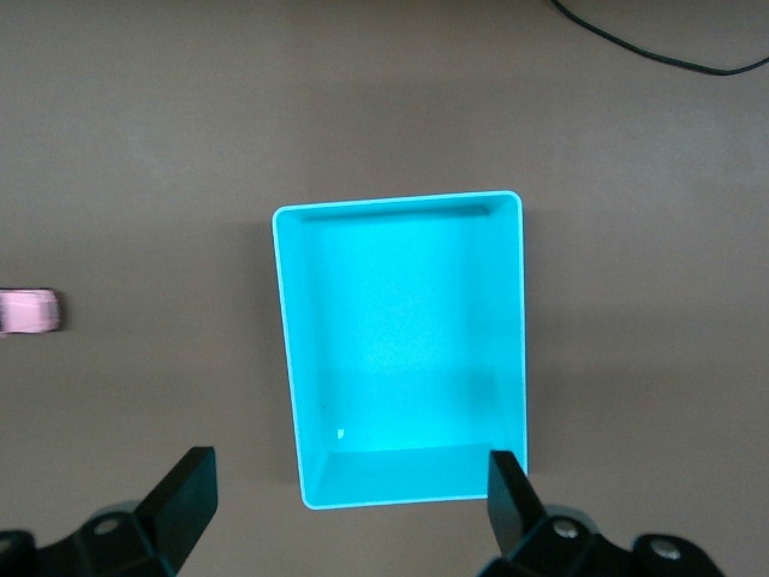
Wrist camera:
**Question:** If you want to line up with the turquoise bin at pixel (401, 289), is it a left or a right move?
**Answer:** right

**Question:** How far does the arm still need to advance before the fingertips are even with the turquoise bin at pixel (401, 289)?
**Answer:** approximately 39.8 centimeters

